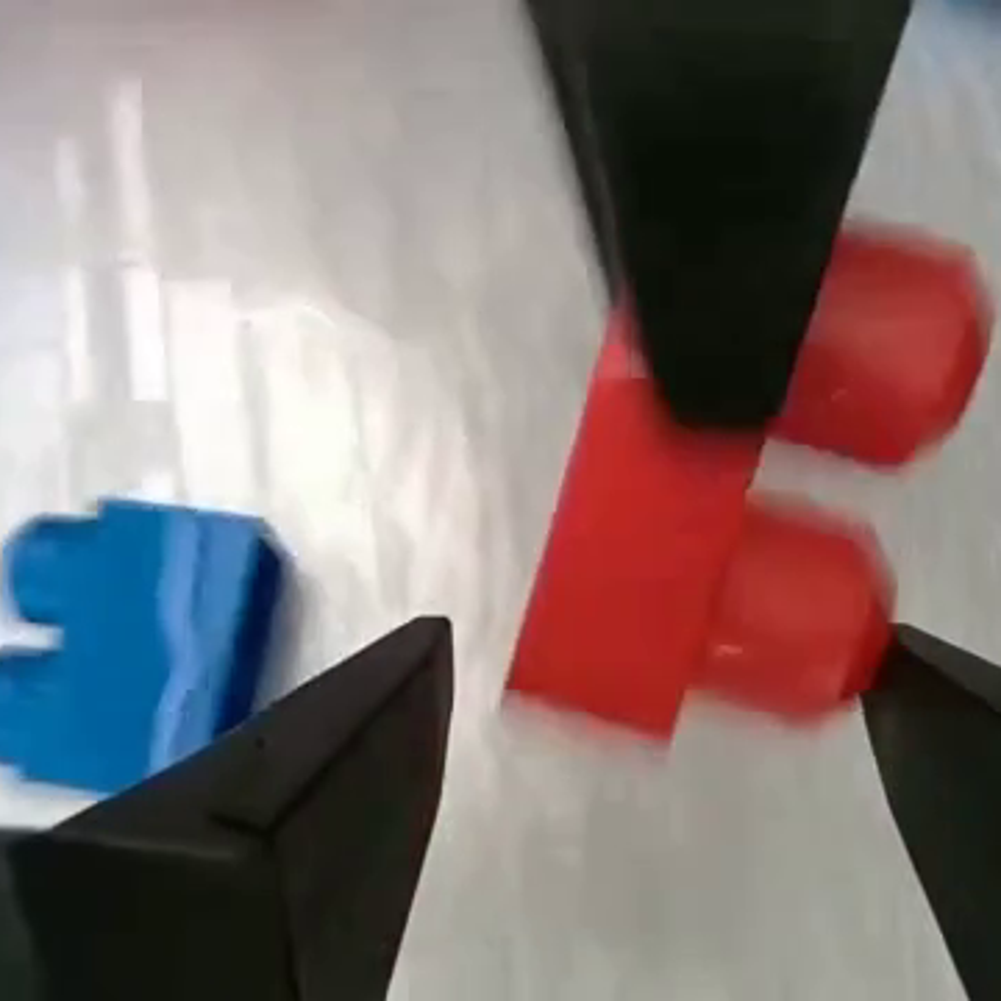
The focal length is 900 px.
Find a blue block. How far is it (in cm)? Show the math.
Pixel: (148, 579)
Opposite edges: (88, 787), (154, 505)
Span in pixels = sqrt((154 - 88)^2 + (787 - 505)^2) = 290 px
Actual span ≈ 5.9 cm
Depth = focal length * actual span / span in pixels = 900 * 5.9 / 290 = 18.3 cm
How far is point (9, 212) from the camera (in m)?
0.254
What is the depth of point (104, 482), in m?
0.230
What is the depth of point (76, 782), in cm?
17.6
